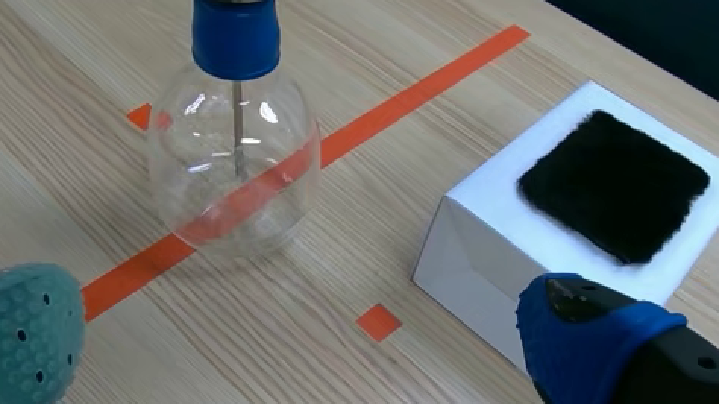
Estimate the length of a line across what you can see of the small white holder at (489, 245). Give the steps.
True span ≈ 16.4 cm
Edges: (484, 338), (657, 121)
Apparent span = √((657 - 484)² + (338 - 121)²) = 278 px
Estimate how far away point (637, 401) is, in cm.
8.8
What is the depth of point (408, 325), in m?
0.342
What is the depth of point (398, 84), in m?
0.467
